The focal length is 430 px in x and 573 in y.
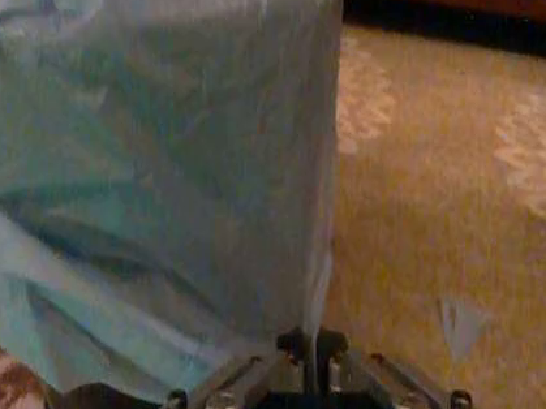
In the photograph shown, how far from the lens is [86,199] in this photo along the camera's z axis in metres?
0.177

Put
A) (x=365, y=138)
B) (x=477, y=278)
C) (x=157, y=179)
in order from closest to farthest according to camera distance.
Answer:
(x=157, y=179), (x=477, y=278), (x=365, y=138)

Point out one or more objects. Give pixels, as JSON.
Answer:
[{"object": "film", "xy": [121, 133]}]

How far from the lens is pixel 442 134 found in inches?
24.72

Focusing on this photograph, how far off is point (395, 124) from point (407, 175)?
0.100 metres

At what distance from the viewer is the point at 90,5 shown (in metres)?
0.151

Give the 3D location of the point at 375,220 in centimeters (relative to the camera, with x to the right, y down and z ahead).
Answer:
(12.3, 1.5, 50.4)

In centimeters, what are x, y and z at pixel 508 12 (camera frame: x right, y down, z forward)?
(41.0, -25.0, 72.4)

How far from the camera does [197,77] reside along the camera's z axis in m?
0.164

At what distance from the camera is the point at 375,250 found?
472mm

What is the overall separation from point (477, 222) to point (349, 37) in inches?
17.41

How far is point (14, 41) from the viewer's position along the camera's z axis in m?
0.152

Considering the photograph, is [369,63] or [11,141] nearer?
[11,141]

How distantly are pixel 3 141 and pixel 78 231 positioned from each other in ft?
0.127

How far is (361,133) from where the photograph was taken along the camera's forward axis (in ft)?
2.030

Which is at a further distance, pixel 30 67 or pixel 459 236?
pixel 459 236

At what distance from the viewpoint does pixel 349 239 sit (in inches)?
19.00

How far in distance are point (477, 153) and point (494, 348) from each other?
0.272m
